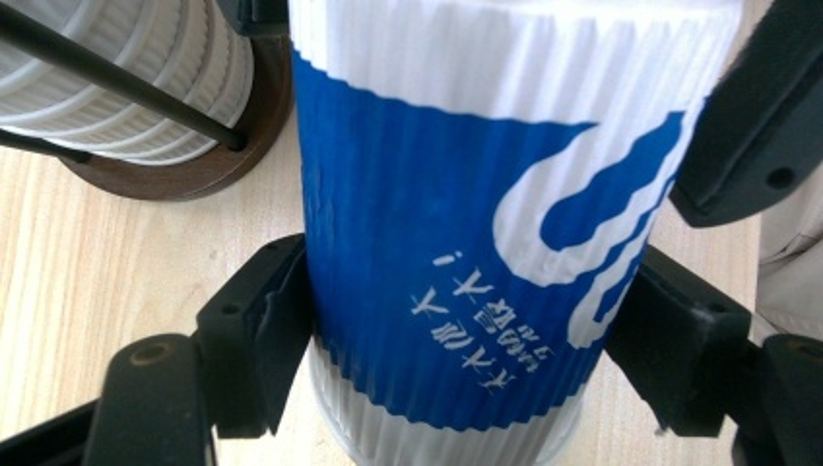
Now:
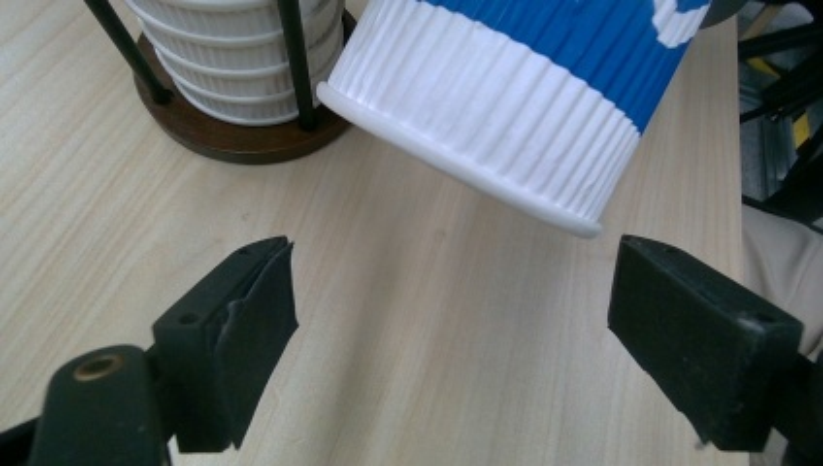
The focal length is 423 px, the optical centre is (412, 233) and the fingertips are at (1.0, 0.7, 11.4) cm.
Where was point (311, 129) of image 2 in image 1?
[241, 147]
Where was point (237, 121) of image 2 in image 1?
[165, 162]
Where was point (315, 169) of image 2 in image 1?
[263, 184]
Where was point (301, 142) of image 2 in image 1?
[237, 165]
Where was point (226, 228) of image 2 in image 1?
[199, 271]
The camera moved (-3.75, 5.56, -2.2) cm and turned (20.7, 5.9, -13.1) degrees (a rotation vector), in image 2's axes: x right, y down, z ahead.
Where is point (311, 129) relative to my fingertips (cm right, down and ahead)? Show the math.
In image 1: (241, 147)
Lens distortion: small
Corrected for the turn = (241, 147) rotated by (-20.7, -5.9, 13.1) degrees = (200, 257)
Disparity in y = 257 − 129 = 128 px
Pixels from centre = 257 − 233 = 24 px
Depth = (focal length × move down − pixels from centre × move ahead) / disparity = (423 × 5.56 − 24 × (-2.2)) / 128 = (2351.88 − (-52.8)) / 128 = 2404.68 / 128 = 18.8 cm
Right of the camera = (x − centre x) × depth / focal length = (311 − 412) × 18.8 / 423 = -4.5 cm
Down from the camera = (y − centre y) × depth / focal length = (129 − 233) × 18.8 / 423 = -4.6 cm
Offset = (right, down, depth) − fingertips = (-4.5, -4.6, 18.8) − (1.0, 0.7, 11.4) = (-5.5, -5.3, 7.4) cm
Is that point where the fingertips would close? no
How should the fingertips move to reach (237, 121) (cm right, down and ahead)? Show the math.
In image 1: (165, 162)
Lens distortion: small
Corrected for the turn = (165, 162) rotated by (-20.7, -5.9, 13.1) degrees = (115, 253)
Disparity in y = 253 − 121 = 132 px
Pixels from centre = 253 − 233 = 20 px
Depth = (focal length × move down − pixels from centre × move ahead) / disparity = (423 × 5.56 − 20 × (-2.2)) / 132 = (2351.88 − (-44)) / 132 = 2395.88 / 132 = 18.2 cm
Right of the camera = (x − centre x) × depth / focal length = (237 − 412) × 18.2 / 423 = -7.5 cm
Down from the camera = (y − centre y) × depth / focal length = (121 − 233) × 18.2 / 423 = -4.8 cm
Offset = (right, down, depth) − fingertips = (-7.5, -4.8, 18.2) − (1.0, 0.7, 11.4) = (-8.5, -5.5, 6.8) cm
Is that point where the fingertips would close? no
